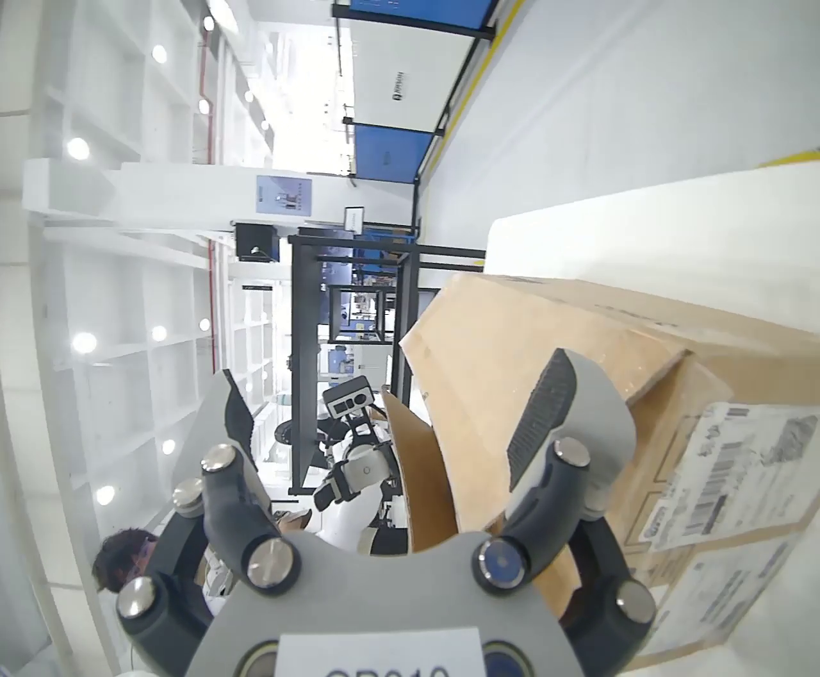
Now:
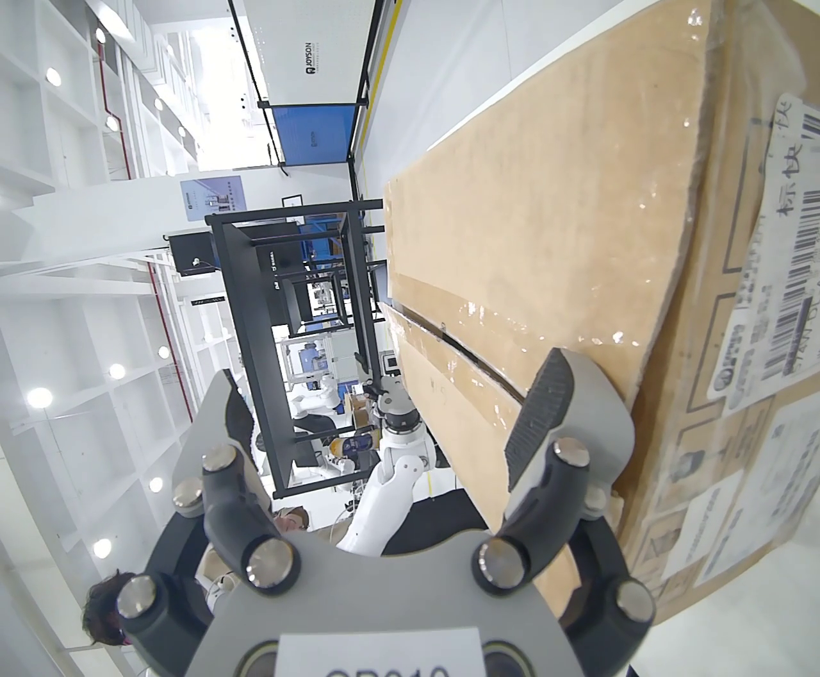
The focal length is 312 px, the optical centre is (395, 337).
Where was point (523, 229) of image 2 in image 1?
hidden
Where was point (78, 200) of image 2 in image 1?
[162, 172]
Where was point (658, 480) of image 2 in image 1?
hidden
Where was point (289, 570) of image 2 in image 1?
on the gripper
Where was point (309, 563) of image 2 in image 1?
on the gripper
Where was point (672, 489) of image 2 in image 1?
hidden
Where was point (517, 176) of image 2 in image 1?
hidden
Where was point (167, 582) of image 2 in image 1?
on the gripper
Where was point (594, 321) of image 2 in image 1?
hidden
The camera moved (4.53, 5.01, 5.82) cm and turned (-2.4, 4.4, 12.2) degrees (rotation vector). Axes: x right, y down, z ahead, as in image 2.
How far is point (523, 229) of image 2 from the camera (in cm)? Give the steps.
Same point in image 1: hidden, so can't triangulate
Depth: about 11.3 cm
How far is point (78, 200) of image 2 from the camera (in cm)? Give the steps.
Same point in image 1: (162, 172)
Lens distortion: too large to triangulate
Depth: about 308.5 cm
